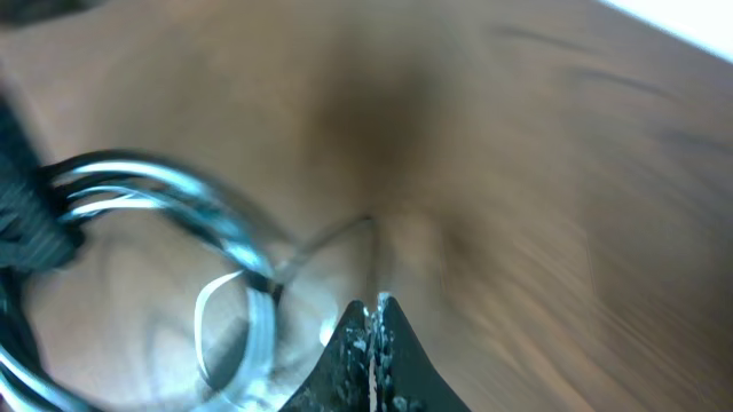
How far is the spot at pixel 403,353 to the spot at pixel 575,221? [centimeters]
I'd say 30.7 centimeters.

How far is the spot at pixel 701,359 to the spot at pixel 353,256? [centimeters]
I'd say 27.7 centimeters.

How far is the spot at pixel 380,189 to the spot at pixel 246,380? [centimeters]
I'd say 21.3 centimeters.

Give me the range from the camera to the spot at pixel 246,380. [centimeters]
Roughly 32.8 centimeters from the viewpoint.

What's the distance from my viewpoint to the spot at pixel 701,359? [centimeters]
Its depth is about 27.1 centimeters.

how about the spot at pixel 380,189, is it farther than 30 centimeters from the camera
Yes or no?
yes

